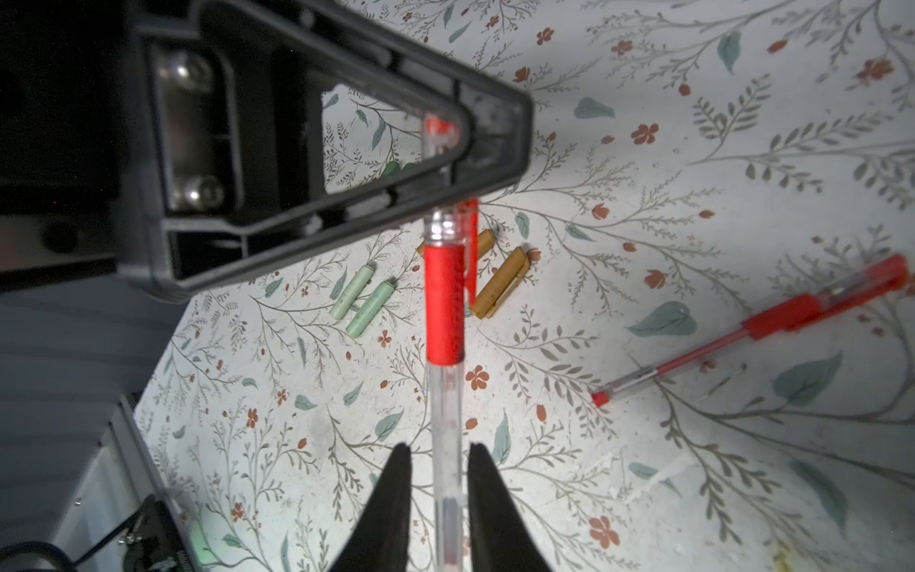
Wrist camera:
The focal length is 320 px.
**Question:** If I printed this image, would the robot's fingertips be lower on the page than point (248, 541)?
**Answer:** No.

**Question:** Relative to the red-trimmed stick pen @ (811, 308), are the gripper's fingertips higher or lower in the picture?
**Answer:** Lower.

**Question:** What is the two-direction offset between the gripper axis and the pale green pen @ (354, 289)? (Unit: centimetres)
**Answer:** 8.7 cm to the left and 5.4 cm down.

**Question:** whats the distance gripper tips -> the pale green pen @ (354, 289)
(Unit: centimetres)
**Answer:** About 22.9 cm.

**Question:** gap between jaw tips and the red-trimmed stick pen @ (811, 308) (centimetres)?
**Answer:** About 19.0 cm.

